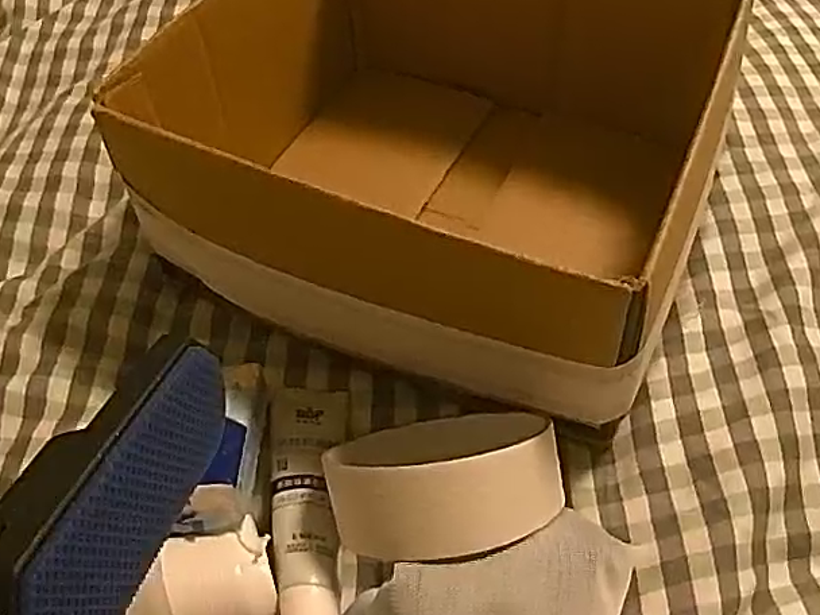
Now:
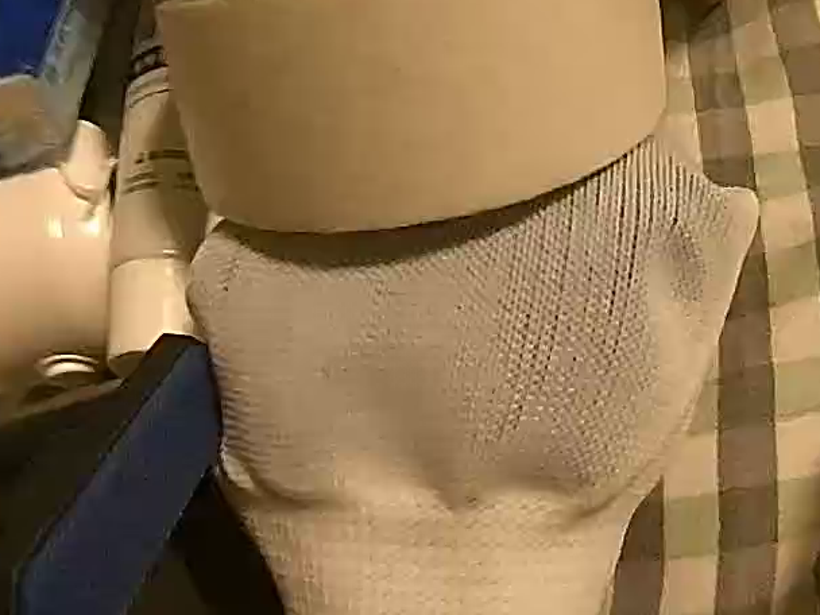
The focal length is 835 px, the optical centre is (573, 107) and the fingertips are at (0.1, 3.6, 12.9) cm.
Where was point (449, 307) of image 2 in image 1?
[526, 584]
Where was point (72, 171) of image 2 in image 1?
[243, 537]
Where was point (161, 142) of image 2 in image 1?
[305, 528]
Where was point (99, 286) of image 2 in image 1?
[270, 603]
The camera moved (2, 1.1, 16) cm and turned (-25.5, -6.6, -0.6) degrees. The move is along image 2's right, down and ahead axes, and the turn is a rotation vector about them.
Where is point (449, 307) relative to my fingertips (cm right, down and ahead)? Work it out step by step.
Same point in image 1: (526, 584)
Lens distortion: too large to triangulate
Estimated depth ≈ 9.7 cm
Right of the camera = (x - centre x) × depth / focal length = (449 - 573) × 9.7 / 835 = -1.4 cm
Down from the camera = (y - centre y) × depth / focal length = (307 - 107) × 9.7 / 835 = 2.3 cm
Offset = (right, down, depth) - fingertips = (-1.4, 2.3, 9.7) - (0.1, 3.6, 12.9) = (-1.5, -1.3, -3.2) cm
If I closed now, would that point be between the fingertips? no
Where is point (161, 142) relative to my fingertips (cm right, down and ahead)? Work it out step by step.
Same point in image 1: (305, 528)
Lens distortion: significant, but it mostly cancels in the depth
Without the rotation = (305, 528) rotated by (25.5, 6.6, 0.6) degrees = (429, 118)
Disparity in x = 429 - 161 = 268 px
Pixels from centre = 429 - 573 = -144 px
Depth = (focal length × move right - pixels from centre × move ahead) / disparity = (835 × 2 - (-144) × 16) / 268 = (1670 - (-2304)) / 268 = 3974 / 268 = 14.8 cm
Right of the camera ≈ -8.0 cm
Down from the camera ≈ 0.7 cm
Offset = (right, down, depth) - fingertips = (-8.0, 0.7, 14.8) - (0.1, 3.6, 12.9) = (-8.1, -2.9, 1.9) cm
If I closed now, would that point be between the fingertips? no
